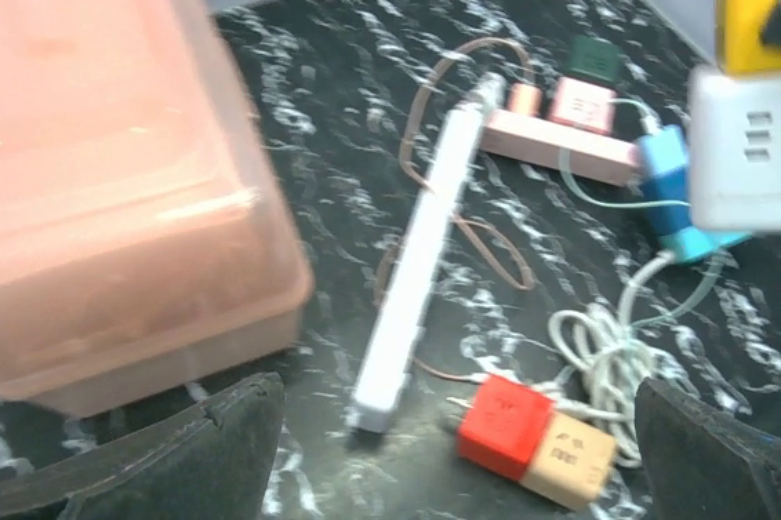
claw tip to the white plug at column 778, row 128 distance: 0.149 metres
